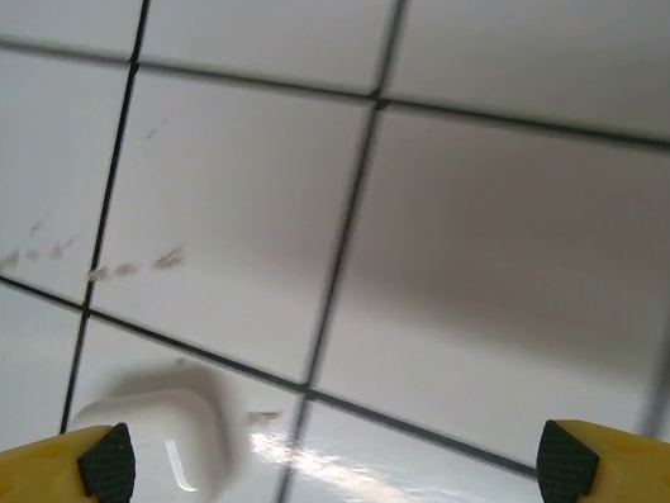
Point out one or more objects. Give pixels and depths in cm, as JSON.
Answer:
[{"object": "white case", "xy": [165, 442], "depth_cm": 18.4}]

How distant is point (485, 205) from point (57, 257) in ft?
0.560

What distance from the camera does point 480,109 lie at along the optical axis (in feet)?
0.505

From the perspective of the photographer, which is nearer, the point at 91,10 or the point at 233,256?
the point at 233,256

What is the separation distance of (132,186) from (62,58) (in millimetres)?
65

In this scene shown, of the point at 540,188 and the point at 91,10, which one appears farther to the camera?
the point at 91,10

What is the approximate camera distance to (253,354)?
17.7cm

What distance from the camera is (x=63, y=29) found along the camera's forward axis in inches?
8.06

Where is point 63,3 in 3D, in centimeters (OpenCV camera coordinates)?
(-11.2, -10.3, 20.5)

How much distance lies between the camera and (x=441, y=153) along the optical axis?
15.7 centimetres

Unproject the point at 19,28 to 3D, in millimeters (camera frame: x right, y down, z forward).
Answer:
(-136, -96, 212)

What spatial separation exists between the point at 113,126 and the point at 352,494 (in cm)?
16.4

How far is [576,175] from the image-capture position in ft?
0.478

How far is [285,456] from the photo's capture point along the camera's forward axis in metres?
0.173

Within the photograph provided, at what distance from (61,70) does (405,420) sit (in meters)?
0.193

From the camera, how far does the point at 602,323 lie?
14.3 centimetres

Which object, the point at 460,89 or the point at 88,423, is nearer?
the point at 460,89

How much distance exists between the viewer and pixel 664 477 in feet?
0.222
